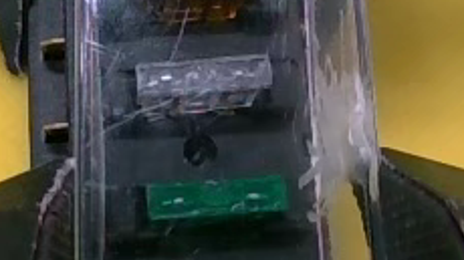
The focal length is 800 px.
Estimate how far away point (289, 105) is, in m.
0.11
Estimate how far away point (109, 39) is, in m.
0.11
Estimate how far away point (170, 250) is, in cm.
10.2
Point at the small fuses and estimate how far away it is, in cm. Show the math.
Position in the image: (216, 198)
Endpoints: (145, 205), (286, 195)
Span in the image = sqrt((286 - 145)^2 + (205 - 195)^2) = 141 px
Physical span: about 1.8 cm
Distance = focal length * physical span / span in the image = 800 * 1.8 / 141 = 10.2 cm
